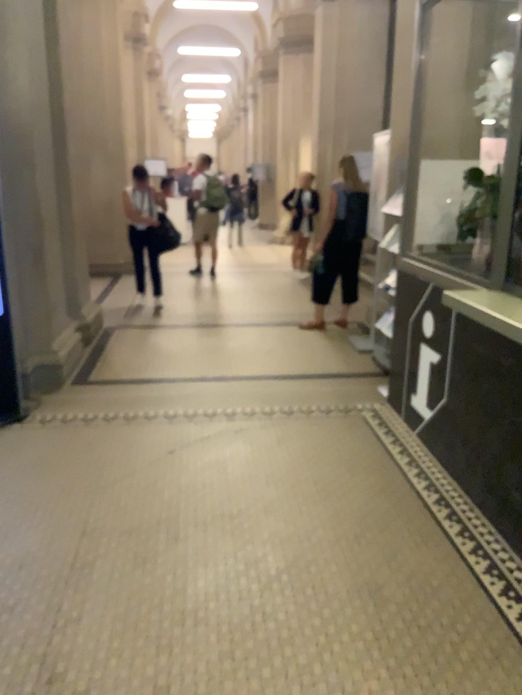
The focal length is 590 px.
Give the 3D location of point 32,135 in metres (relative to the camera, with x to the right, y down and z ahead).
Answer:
(-1.53, -1.38, 3.97)

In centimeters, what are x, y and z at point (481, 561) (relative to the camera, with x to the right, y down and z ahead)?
(87, 88, 232)

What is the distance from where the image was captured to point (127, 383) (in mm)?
4320

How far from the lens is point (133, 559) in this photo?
232 centimetres

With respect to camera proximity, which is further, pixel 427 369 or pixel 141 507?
pixel 427 369

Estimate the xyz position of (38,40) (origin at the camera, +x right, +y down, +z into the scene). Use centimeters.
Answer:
(-147, -199, 392)

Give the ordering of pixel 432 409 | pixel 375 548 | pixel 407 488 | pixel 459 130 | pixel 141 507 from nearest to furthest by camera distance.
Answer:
1. pixel 375 548
2. pixel 141 507
3. pixel 407 488
4. pixel 432 409
5. pixel 459 130

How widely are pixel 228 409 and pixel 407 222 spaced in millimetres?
2000

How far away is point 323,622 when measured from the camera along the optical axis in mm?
2006

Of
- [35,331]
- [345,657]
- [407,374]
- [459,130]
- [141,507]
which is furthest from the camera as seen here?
[459,130]

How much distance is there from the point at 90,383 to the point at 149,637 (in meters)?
2.62

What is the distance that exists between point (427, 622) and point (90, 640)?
1127 mm

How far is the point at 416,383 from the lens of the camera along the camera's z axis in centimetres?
351

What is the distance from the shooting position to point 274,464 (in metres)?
3.12

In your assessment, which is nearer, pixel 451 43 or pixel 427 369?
pixel 427 369

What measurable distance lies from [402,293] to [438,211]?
54 centimetres

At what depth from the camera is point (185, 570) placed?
226 cm

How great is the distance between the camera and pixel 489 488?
8.60 ft

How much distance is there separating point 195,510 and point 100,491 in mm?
497

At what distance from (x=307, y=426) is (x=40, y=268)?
2.16m

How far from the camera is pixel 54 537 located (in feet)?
8.05

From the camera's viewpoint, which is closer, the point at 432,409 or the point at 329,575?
the point at 329,575

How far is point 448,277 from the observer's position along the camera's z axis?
9.82ft
